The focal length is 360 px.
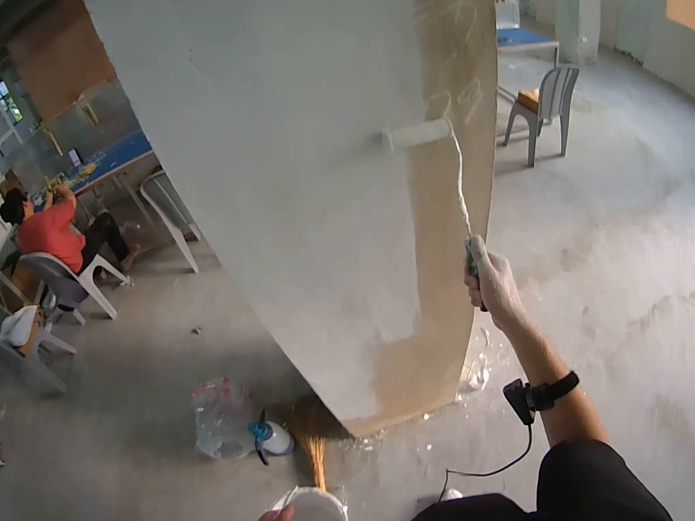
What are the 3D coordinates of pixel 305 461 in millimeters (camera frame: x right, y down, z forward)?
(-189, 913, 1438)

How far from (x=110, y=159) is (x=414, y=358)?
8.481 ft

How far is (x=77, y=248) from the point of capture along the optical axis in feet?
6.389

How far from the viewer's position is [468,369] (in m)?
1.580

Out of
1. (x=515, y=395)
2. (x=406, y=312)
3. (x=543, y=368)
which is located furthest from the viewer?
(x=406, y=312)

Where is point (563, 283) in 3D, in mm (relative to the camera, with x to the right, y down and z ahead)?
(1271, 141, 1828)

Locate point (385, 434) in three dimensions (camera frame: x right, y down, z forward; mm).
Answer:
(176, 800, 1502)

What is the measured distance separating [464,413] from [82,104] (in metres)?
3.448

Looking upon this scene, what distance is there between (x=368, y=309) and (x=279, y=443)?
0.971 m

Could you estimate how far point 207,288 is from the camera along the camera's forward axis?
7.492 ft

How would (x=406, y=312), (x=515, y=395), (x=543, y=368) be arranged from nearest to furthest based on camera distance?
1. (x=543, y=368)
2. (x=515, y=395)
3. (x=406, y=312)

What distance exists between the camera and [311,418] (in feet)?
5.266

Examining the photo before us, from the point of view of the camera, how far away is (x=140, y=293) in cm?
234.4

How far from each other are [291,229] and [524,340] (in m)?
0.378

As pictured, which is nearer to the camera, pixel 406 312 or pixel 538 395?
pixel 538 395

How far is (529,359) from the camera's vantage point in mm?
431

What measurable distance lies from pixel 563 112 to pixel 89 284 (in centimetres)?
377.5

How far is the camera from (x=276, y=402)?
165.1 centimetres

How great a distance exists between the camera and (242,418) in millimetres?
1504

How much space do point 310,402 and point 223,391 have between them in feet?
1.439

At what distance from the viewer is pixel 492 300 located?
1.494ft

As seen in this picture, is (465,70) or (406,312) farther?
(406,312)
